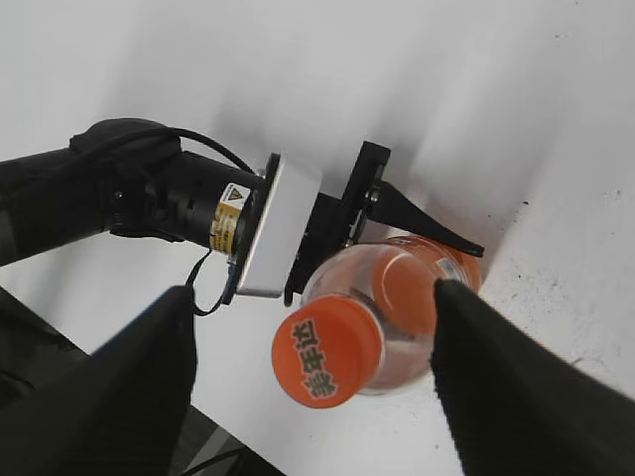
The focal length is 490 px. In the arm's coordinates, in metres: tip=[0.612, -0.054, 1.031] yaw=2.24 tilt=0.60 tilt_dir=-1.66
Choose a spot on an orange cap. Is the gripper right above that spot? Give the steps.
Orange cap: at (327, 344)
Spot straight below the gripper: (361, 298)
Offset right in the image ≈ -0.005 m
Offset up in the image ≈ -0.011 m
Image right, in the arm's axes = (cos(yaw), sin(yaw)) = (cos(2.24), sin(2.24)) = (-0.620, 0.784)
Image up, in the arm's axes = (-sin(yaw), cos(yaw)) = (-0.784, -0.620)
Move = offset right × image right + offset up × image up = -0.005 × (-0.620, 0.784) + (-0.011) × (-0.784, -0.620) = (0.012, 0.003) m
Target = tip + move = (0.612, -0.054) + (0.012, 0.003) = (0.624, -0.051) m
Distance to move = √(0.012² + 0.003²) = 0.012 m
Lined up (within 0.02 m)? 0.012 < 0.02, so yes
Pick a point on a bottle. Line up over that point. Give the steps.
Bottle: at (360, 334)
Spot straight below the gripper: (361, 298)
Offset right in the image ≈ 0.003 m
Offset up in the image ≈ -0.009 m
Image right, in the arm's axes = (cos(yaw), sin(yaw)) = (cos(2.24), sin(2.24)) = (-0.620, 0.784)
Image up, in the arm's axes = (-sin(yaw), cos(yaw)) = (-0.784, -0.620)
Move = offset right × image right + offset up × image up = 0.003 × (-0.620, 0.784) + (-0.009) × (-0.784, -0.620) = (0.005, 0.008) m
Target = tip + move = (0.612, -0.054) + (0.005, 0.008) = (0.617, -0.046) m
Distance to move = √(0.005² + 0.008²) = 0.009 m
Lined up before the move (within 0.02 m)? 0.009 < 0.02, so yes
